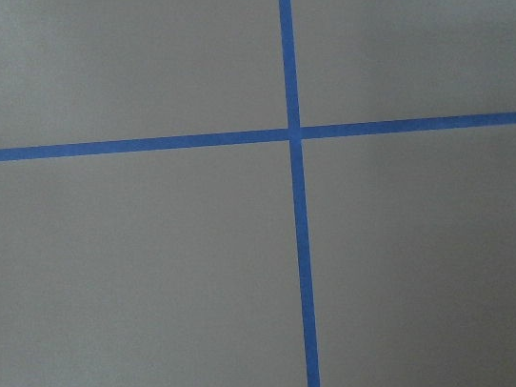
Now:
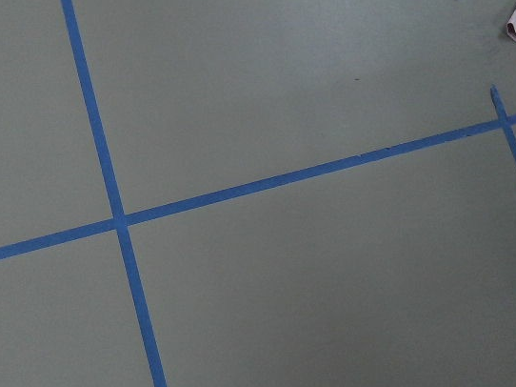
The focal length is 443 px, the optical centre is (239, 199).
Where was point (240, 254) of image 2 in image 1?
[415, 193]
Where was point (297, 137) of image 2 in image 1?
[507, 74]
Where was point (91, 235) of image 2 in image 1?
[263, 142]
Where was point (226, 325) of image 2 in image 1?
[385, 263]
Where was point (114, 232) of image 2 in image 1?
[287, 142]
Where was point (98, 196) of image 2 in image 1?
[276, 102]
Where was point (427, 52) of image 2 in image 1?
out of view
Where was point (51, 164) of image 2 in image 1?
[235, 59]
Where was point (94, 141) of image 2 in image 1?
[282, 42]
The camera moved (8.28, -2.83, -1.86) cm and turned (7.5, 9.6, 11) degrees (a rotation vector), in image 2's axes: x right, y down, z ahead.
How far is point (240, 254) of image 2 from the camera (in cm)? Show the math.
Same point in image 1: (415, 193)
Lens distortion: small
With the camera's turn undone = (415, 193) rotated by (-7.5, -9.6, -11) degrees = (336, 225)
Parallax in x = 336 − 240 = 96 px
Pixels from centre = 336 − 239 = 97 px
Depth = (focal length × move right − pixels from centre × move ahead) / parallax = (443 × 8.28 − 97 × (-1.86)) / 96 = (3668.04 − (-180.42)) / 96 = 3848.46 / 96 = 40.1 cm
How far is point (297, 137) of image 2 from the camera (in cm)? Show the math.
Same point in image 1: (507, 74)
Lens distortion: small
With the camera's turn undone = (507, 74) rotated by (-7.5, -9.6, -11) degrees = (388, 105)
Parallax in x = 388 − 297 = 91 px
Pixels from centre = 388 − 239 = 149 px
Depth = (focal length × move right − pixels from centre × move ahead) / parallax = (443 × 8.28 − 149 × (-1.86)) / 91 = (3668.04 − (-277.14)) / 91 = 3945.18 / 91 = 43.4 cm
